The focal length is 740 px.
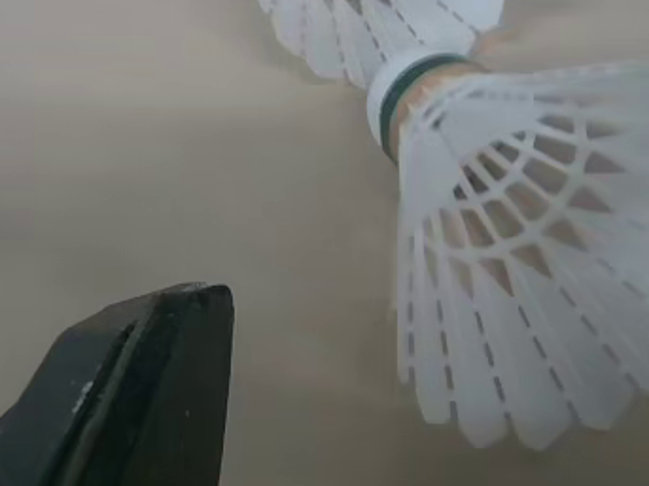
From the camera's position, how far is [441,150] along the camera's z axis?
4.99 inches

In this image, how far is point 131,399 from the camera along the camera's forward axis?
68 mm

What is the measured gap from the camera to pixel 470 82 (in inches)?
5.07

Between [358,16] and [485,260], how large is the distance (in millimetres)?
76

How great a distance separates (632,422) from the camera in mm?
102

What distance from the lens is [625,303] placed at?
0.112 m

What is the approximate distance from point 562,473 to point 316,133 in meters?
0.087

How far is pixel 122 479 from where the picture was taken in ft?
0.207

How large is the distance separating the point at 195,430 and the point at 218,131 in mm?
92

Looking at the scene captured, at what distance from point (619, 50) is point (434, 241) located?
71mm

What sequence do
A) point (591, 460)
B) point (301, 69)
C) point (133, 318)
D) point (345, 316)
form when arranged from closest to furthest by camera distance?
point (133, 318) < point (591, 460) < point (345, 316) < point (301, 69)

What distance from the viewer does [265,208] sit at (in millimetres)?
146

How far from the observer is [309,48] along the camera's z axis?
6.66 inches

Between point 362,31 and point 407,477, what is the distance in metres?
0.105

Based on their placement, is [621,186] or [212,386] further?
[621,186]

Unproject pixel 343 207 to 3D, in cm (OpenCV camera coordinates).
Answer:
(0.4, -0.7, 14.5)

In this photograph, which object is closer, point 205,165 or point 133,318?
point 133,318

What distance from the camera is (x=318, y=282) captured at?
0.133 m

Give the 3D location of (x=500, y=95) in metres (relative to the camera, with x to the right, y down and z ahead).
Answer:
(0.030, -0.026, 0.126)

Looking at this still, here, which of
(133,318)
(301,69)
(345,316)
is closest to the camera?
(133,318)

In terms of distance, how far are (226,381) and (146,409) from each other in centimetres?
2.6

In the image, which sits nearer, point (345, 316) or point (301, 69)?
point (345, 316)

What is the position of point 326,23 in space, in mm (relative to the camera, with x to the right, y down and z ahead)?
(1, -50, 169)
